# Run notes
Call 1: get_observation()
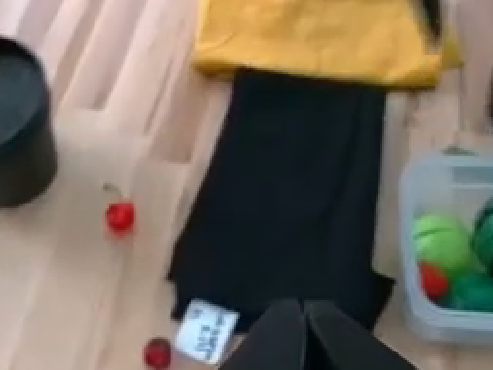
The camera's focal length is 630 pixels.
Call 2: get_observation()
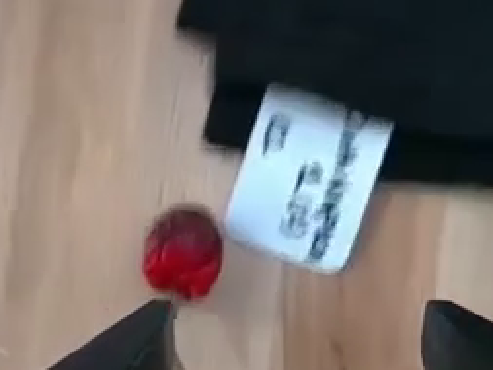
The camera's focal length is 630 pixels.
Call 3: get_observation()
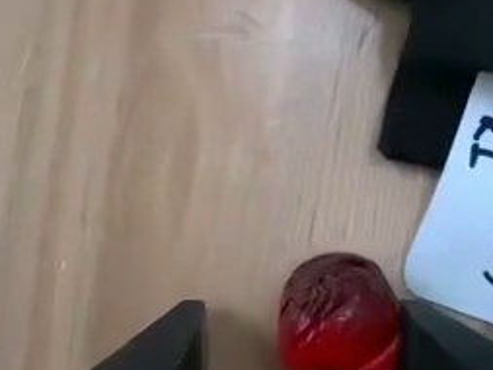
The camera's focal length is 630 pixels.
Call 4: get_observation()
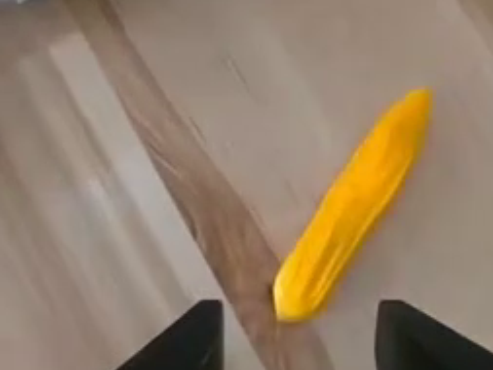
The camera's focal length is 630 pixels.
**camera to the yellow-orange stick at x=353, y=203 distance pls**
Its depth is about 14.6 cm.

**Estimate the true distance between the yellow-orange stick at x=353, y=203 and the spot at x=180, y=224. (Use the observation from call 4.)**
That's roughly 4.2 cm.

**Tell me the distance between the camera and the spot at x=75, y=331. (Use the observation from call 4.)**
Depth: 14.6 cm.

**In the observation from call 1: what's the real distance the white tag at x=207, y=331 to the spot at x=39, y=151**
18.9 cm or so.

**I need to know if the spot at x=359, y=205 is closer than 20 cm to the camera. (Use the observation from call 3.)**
Yep.

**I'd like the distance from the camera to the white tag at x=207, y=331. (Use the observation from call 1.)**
Depth: 46.2 cm.

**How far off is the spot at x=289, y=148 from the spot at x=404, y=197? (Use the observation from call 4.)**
Around 3.2 cm, point to point.

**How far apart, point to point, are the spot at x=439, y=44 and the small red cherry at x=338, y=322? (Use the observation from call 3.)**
Around 5.1 cm.

